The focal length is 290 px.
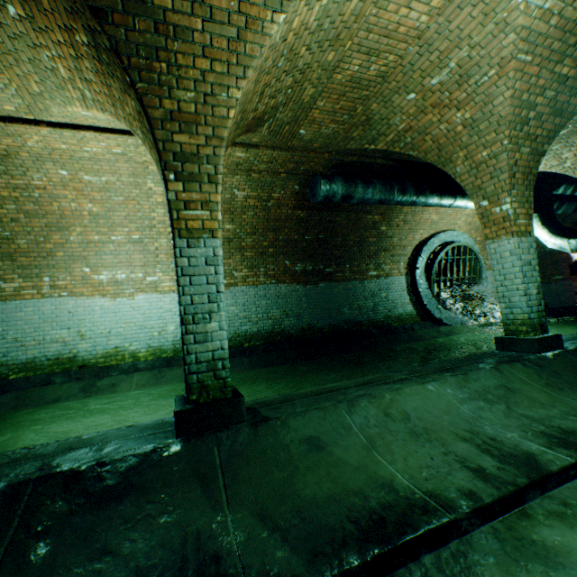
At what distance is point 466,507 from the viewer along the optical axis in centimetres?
182

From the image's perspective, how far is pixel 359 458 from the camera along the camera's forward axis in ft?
7.80

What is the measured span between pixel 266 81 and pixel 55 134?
373cm

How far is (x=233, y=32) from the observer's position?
2654mm

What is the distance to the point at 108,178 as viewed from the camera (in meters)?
6.02

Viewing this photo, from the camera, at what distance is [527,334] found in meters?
4.48

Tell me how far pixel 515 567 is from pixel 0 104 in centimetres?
721

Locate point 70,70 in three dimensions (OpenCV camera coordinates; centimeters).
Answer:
(-250, -250, 331)

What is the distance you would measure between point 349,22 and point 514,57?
7.06 ft

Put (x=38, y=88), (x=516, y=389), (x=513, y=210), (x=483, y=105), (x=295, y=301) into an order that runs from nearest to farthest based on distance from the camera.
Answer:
(x=516, y=389) → (x=38, y=88) → (x=483, y=105) → (x=513, y=210) → (x=295, y=301)

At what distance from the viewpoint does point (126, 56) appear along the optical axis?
8.15 ft

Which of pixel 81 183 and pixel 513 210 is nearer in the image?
pixel 513 210

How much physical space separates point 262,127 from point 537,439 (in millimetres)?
5203

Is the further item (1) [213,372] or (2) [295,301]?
(2) [295,301]

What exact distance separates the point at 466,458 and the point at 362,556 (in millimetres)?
1305

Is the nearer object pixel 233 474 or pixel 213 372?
pixel 233 474

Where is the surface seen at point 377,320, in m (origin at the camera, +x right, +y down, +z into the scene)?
(2.91, 1.05, 9.45)

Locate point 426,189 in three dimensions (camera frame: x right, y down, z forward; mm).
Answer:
(3465, -2472, 7223)

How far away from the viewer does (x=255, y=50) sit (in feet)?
9.11

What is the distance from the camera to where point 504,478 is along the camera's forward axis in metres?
2.06

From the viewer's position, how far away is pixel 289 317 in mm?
8406

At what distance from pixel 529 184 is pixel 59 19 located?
6.42m

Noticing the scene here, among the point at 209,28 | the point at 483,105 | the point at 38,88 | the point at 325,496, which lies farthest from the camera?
the point at 483,105
